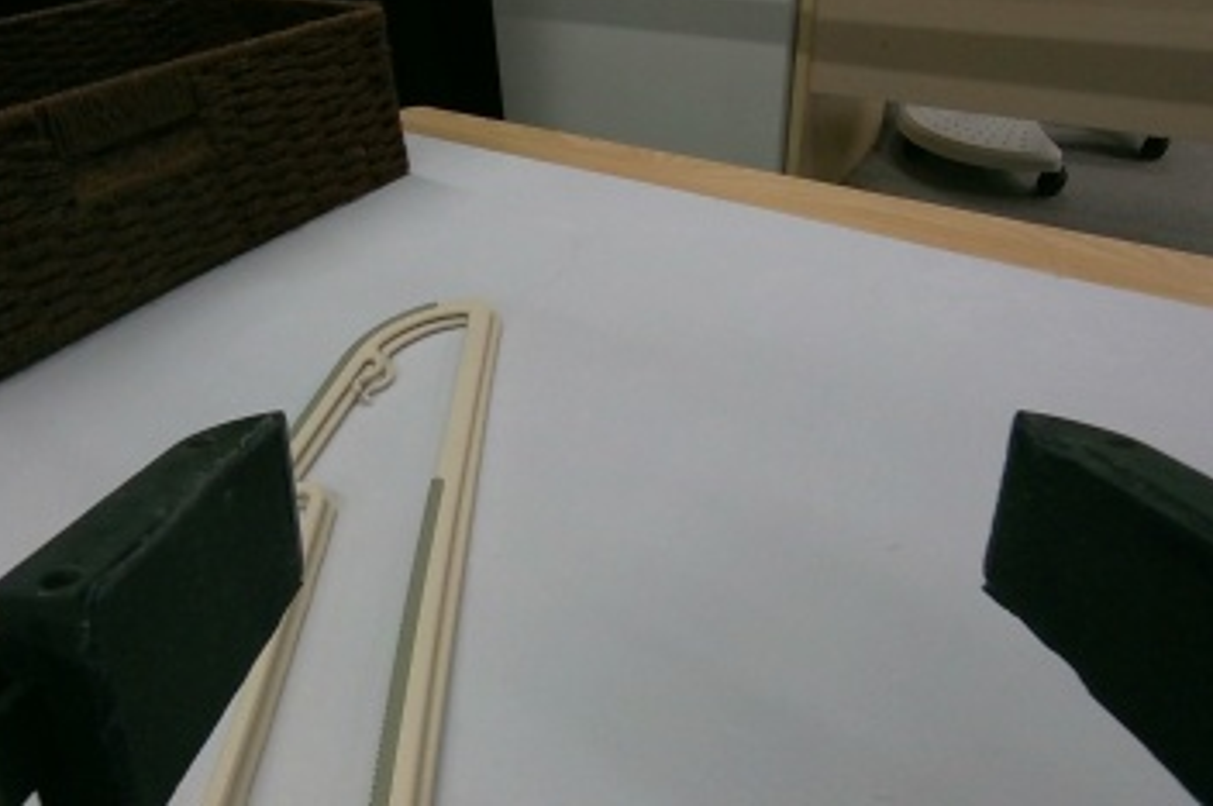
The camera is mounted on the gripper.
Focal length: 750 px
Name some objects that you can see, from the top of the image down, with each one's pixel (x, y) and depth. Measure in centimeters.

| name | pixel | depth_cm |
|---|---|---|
| office chair | [970, 139] | 167.2 |
| beige plastic hanger | [411, 731] | 22.5 |

